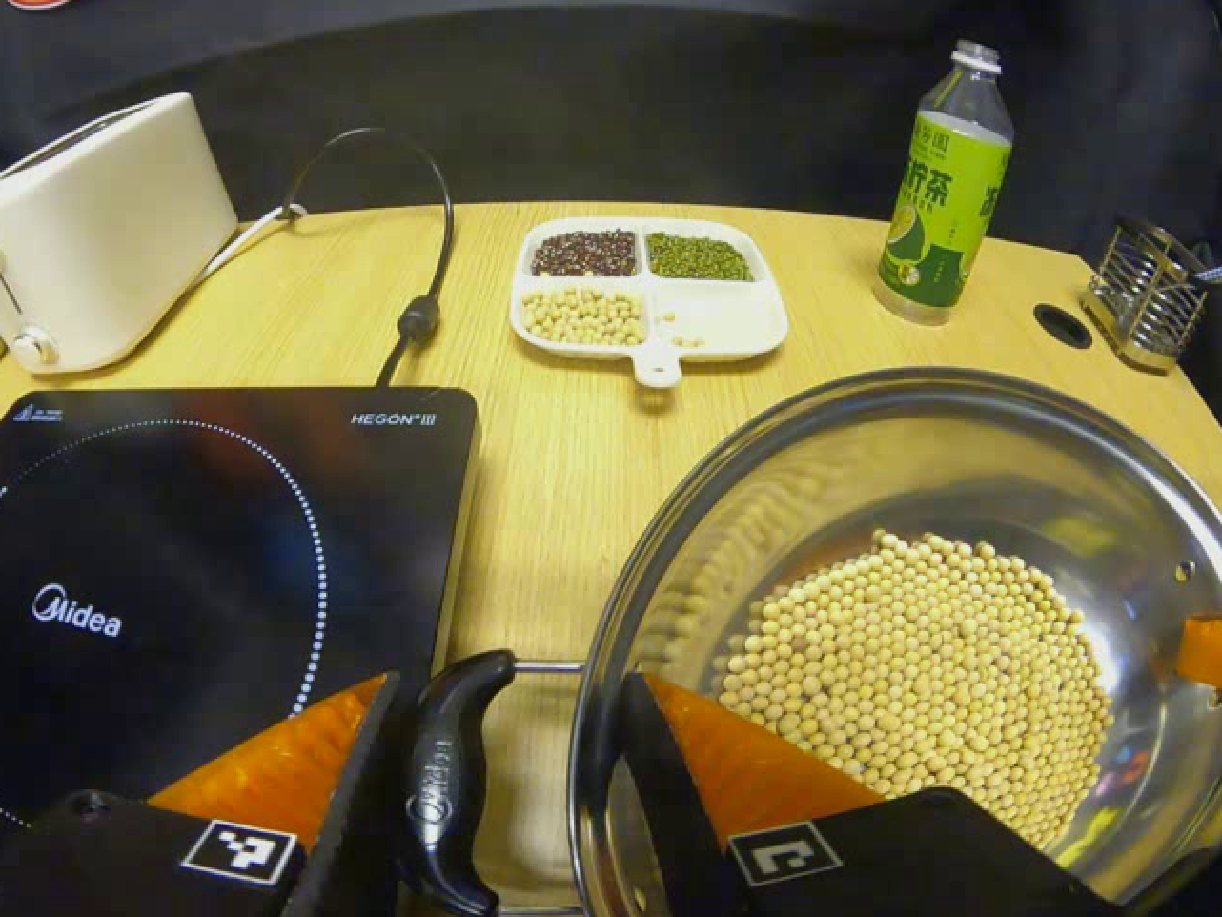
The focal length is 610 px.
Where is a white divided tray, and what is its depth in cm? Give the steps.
Position in the image: (649, 294)
Edge pixels: (509, 303), (782, 303)
Size in pixels = 782 − 509 = 273 px
True size ≈ 15.0 cm
Depth = focal length × true size ÷ size in pixels = 610 × 15.0 ÷ 273 = 33.5 cm
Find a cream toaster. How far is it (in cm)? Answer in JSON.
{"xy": [88, 229], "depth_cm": 26.7}
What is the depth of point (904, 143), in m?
0.419
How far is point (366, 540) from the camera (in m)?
0.179
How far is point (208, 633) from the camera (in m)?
0.153
